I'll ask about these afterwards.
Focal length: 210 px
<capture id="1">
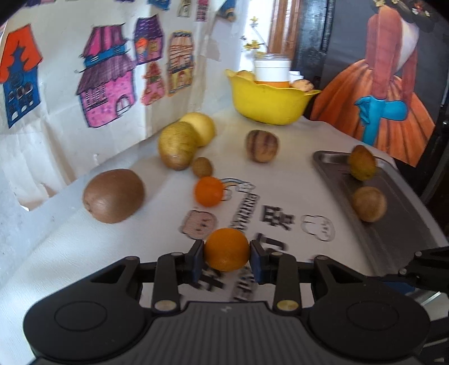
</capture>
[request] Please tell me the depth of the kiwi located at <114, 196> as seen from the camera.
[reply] 16.3 centimeters
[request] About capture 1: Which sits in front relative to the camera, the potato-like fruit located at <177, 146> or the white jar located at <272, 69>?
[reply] the potato-like fruit
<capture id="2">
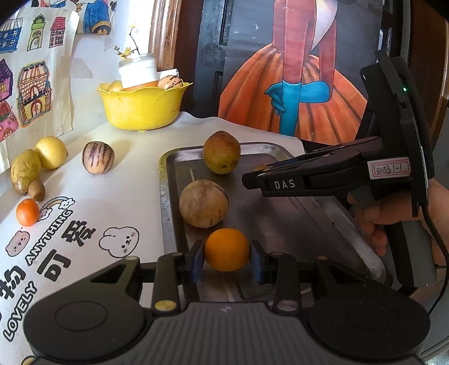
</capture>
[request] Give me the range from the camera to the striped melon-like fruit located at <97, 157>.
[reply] 23.3 centimeters
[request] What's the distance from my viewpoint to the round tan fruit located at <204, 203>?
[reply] 18.4 centimeters
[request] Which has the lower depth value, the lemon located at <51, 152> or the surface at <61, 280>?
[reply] the surface at <61, 280>
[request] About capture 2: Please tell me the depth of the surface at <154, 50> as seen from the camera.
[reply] 41.5 centimeters
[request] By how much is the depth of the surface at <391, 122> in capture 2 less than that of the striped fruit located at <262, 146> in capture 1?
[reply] 19.7 centimeters
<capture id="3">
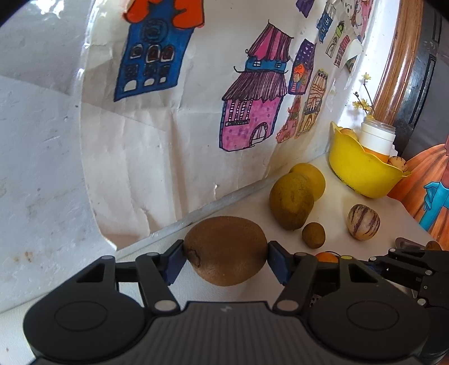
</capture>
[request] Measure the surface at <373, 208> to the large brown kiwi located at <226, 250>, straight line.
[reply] 37.6 centimeters
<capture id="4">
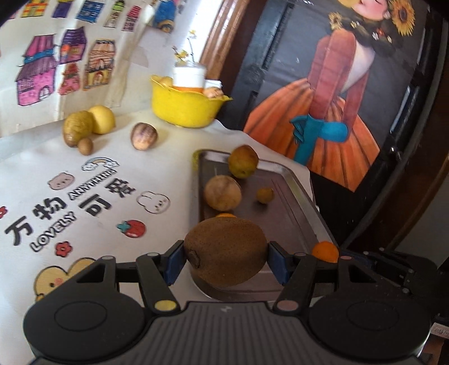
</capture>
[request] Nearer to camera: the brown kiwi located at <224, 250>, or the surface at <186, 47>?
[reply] the brown kiwi located at <224, 250>
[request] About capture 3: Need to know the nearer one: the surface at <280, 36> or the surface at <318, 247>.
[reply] the surface at <280, 36>
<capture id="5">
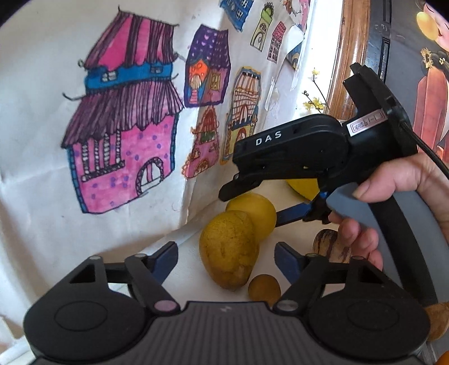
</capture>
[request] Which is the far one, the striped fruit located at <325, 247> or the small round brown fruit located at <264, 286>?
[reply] the striped fruit
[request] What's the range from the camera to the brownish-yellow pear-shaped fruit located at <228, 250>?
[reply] 15.5 centimeters
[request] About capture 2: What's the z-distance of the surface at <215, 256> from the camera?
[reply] 12.9 centimeters
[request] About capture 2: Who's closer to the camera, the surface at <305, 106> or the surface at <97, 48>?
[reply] the surface at <97, 48>
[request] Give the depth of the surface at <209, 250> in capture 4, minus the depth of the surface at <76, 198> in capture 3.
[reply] 3.5 centimeters
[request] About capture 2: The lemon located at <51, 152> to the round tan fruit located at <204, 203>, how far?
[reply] 26.0 centimeters
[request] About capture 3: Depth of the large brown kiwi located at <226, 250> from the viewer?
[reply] 12.4 centimeters
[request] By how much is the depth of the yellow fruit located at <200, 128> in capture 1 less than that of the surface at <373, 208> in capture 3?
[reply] 5.8 centimeters
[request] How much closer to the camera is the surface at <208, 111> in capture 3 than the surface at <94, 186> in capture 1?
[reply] 3.1 centimeters
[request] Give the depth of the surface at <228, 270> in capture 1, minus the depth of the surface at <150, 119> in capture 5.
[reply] 2.4 centimeters
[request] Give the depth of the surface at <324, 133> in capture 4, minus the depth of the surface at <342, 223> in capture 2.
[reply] 54.5 centimeters
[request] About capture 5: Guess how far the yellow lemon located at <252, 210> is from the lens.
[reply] 20.8 centimeters
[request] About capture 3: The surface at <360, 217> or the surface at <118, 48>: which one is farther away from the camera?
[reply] the surface at <360, 217>
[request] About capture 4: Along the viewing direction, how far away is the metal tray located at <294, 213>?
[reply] 31.7 centimeters
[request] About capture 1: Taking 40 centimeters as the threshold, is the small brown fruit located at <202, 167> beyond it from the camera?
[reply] no
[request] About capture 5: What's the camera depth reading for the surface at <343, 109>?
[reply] 39.7 centimeters
